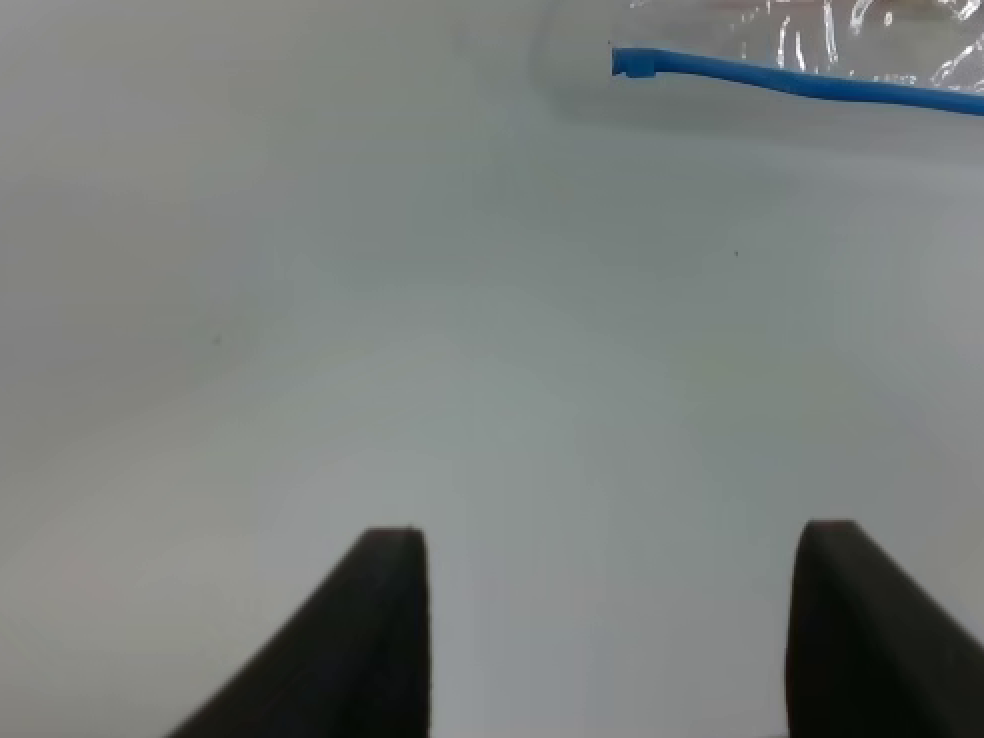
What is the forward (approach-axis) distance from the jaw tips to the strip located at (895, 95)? 16.0 inches
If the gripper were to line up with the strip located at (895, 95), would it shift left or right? right
